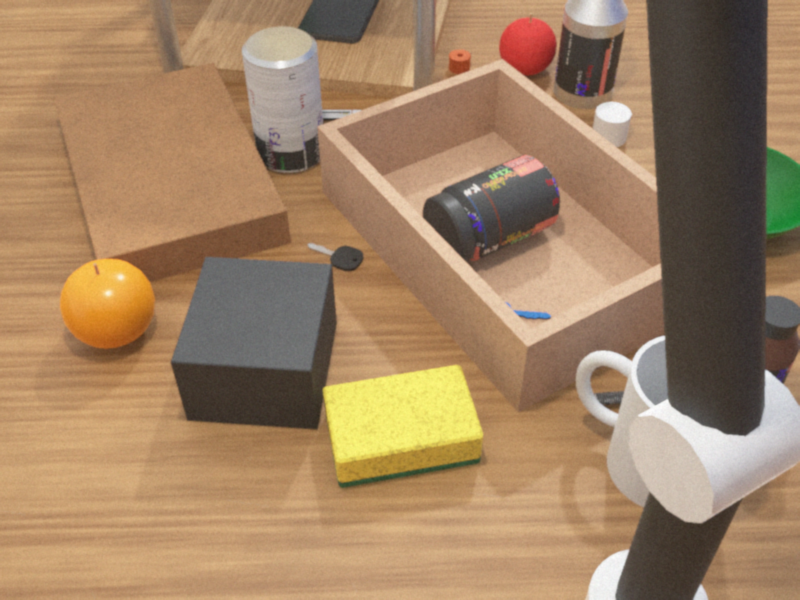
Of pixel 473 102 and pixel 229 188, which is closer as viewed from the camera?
pixel 229 188

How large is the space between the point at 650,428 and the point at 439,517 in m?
0.241

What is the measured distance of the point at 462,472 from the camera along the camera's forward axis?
65.7 centimetres

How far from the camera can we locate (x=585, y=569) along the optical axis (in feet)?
1.987

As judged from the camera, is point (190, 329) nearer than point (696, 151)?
No

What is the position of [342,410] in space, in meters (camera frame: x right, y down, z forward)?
(-0.040, 0.077, 0.653)

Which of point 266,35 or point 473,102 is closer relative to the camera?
point 266,35

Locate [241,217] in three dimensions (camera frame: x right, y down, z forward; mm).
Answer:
(-134, -70, 786)

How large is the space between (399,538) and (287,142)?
39.8 centimetres

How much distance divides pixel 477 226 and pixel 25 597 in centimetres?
42.3

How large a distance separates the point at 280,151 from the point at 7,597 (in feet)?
1.466

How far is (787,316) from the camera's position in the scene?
63.3 cm

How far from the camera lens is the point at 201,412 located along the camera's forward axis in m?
0.679

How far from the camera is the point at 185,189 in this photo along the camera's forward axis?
0.812 m

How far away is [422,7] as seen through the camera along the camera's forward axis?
882 mm

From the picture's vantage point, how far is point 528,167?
782 mm

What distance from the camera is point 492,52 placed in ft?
3.388
